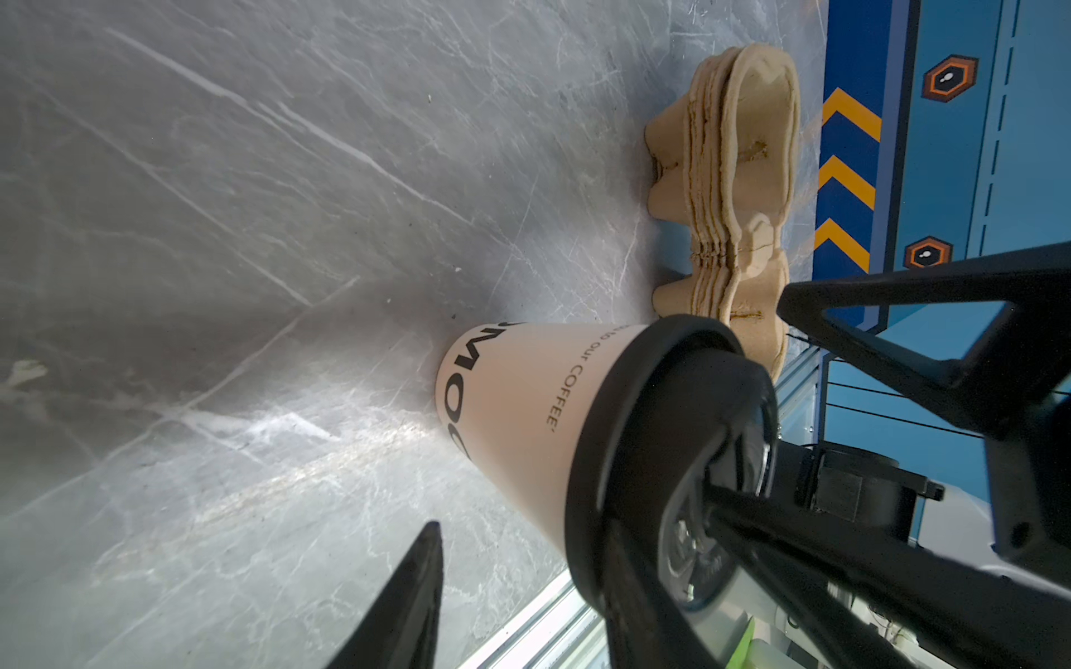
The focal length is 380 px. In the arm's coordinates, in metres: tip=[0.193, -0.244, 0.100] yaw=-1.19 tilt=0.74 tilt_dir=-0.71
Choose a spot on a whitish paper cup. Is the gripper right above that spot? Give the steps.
Whitish paper cup: pixel (522, 417)
Where the gripper would land: (392, 423)
Gap right in the image ≈ 0.016 m
Gap up in the image ≈ 0.021 m
Image right, in the arm's axes = (cos(yaw), sin(yaw)) = (cos(-1.19), sin(-1.19)) = (0.372, -0.928)
Image up, in the arm's axes = (-sin(yaw), cos(yaw)) = (0.928, 0.372)
Move = gap right × image right + gap up × image up = 0.016 × (0.372, -0.928) + 0.021 × (0.928, 0.372) = (0.025, -0.007) m
New position = tip + move = (0.193, -0.244) + (0.025, -0.007) = (0.218, -0.251) m
Length of the move = √(0.025² + (-0.007)²) = 0.026 m
Lined up (within 0.02 m)? 0.026 ≥ 0.02, so no
